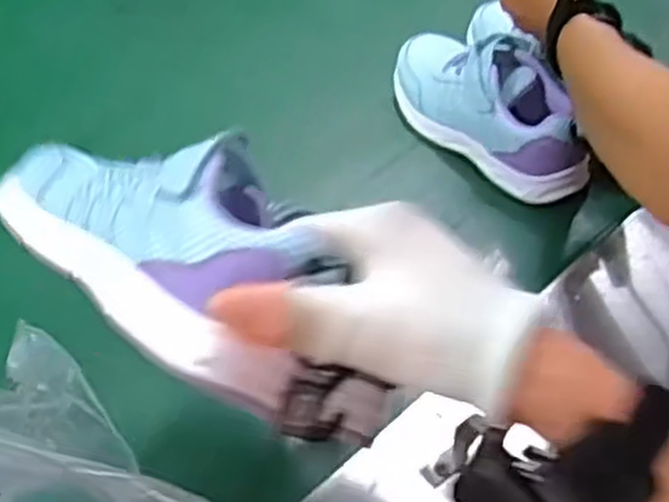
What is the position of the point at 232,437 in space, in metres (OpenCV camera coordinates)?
(-0.065, 0.119, 0.553)

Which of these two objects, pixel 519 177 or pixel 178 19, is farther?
pixel 178 19

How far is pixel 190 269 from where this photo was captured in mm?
348

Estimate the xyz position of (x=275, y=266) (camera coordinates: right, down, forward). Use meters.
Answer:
(-0.023, 0.006, 0.344)

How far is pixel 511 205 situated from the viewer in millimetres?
687

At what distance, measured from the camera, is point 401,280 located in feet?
1.083

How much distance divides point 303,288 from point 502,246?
34.4cm

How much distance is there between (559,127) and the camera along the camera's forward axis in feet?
2.109

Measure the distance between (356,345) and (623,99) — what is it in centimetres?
25.4

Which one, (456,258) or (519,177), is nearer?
(456,258)

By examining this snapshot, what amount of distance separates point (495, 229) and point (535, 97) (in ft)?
0.389

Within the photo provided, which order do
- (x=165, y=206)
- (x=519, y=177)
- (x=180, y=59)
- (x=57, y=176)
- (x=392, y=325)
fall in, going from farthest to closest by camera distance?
1. (x=180, y=59)
2. (x=519, y=177)
3. (x=57, y=176)
4. (x=165, y=206)
5. (x=392, y=325)

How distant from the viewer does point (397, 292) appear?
326 mm

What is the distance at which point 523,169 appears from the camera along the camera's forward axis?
2.187 feet

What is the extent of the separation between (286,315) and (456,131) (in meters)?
0.418

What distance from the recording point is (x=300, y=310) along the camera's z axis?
1.068 ft

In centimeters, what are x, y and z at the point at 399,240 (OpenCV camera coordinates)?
(2.6, -0.4, 34.3)

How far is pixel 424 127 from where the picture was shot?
735 mm

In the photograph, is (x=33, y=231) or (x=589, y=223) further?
(x=589, y=223)

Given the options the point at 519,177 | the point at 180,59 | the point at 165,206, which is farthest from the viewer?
the point at 180,59

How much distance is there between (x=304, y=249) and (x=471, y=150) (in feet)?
1.254

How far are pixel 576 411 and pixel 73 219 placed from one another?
229mm

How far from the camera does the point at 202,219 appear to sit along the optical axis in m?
0.363
